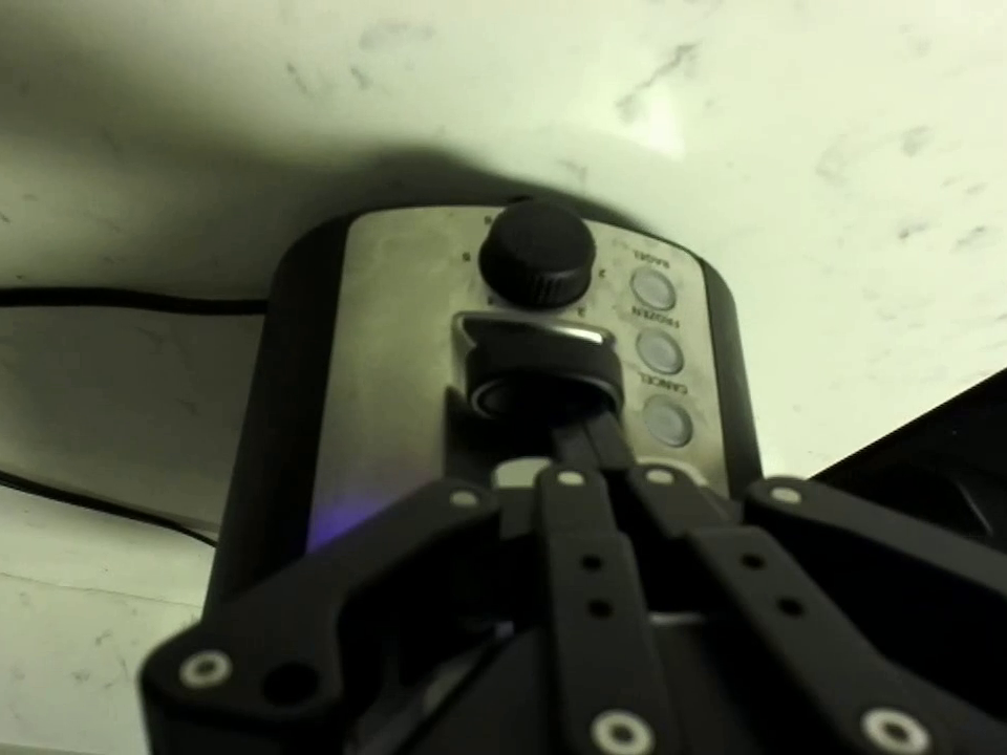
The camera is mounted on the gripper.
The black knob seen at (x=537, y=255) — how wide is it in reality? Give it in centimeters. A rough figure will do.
3 cm
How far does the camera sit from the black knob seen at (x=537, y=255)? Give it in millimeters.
191 mm
